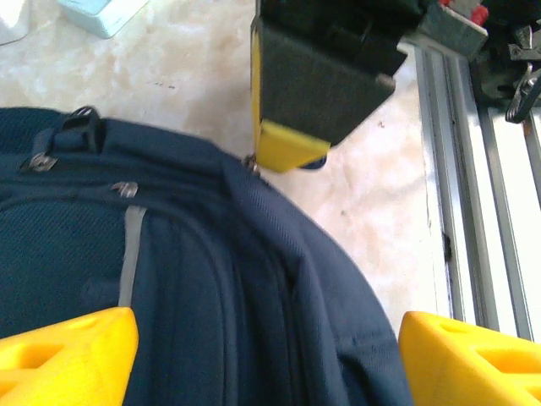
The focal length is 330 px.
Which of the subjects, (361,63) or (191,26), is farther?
(191,26)

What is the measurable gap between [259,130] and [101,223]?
9.0 centimetres

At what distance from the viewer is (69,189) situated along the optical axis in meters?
0.18

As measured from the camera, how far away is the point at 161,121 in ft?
0.95

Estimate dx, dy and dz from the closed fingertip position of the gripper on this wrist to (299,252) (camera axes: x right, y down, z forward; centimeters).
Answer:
(1.3, -1.6, 3.5)

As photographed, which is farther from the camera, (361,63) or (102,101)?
(102,101)

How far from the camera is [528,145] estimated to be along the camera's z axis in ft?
0.82

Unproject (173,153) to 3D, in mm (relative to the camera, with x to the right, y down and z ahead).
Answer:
(-48, -27, 174)

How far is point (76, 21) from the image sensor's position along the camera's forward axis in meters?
0.34

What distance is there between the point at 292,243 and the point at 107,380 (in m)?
0.07

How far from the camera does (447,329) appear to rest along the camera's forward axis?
0.256ft

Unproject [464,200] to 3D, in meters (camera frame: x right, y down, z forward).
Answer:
(0.144, -0.004, 0.238)

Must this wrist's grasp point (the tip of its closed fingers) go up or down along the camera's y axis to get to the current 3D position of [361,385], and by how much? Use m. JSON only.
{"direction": "down", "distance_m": 0.045}

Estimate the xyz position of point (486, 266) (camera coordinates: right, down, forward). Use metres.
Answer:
(0.148, 0.041, 0.219)

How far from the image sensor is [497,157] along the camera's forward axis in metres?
0.25

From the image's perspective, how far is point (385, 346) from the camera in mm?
160

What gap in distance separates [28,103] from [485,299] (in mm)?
416

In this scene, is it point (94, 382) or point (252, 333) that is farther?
point (252, 333)

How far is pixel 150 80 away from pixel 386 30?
0.25 metres

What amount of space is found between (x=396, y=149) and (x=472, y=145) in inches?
2.23

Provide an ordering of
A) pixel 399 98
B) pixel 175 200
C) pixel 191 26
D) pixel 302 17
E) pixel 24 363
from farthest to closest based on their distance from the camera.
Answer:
pixel 191 26, pixel 399 98, pixel 175 200, pixel 302 17, pixel 24 363

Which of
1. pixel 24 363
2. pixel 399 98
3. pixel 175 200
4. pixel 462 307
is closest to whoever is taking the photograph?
pixel 24 363

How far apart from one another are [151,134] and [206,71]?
0.14m

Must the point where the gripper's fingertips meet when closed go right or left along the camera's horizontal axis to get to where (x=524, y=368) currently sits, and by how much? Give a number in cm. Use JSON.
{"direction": "right", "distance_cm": 5.3}

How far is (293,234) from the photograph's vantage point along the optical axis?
0.13 metres

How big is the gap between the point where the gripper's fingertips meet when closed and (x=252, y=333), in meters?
0.05

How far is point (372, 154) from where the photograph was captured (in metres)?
0.26
